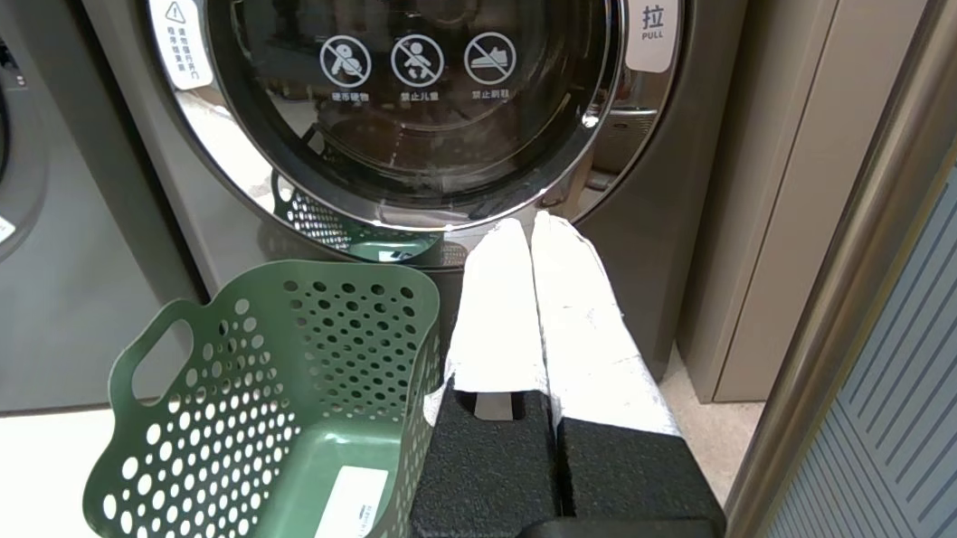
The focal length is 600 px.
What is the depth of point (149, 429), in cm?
63.2
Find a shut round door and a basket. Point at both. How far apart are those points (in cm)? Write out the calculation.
Shut round door: pixel (414, 67), depth ≈ 60.7 cm
Basket: pixel (262, 420), depth ≈ 80.5 cm
Difference in the image plane ≈ 47.2 cm
Depth difference = 80.5 − 60.7 = 19.8 cm
Straight-line distance = √(difference in the image plane² + depth difference²) = √(47.2² + 19.8²) = 51.2 cm
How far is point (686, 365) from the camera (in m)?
0.955
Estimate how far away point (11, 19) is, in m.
0.607
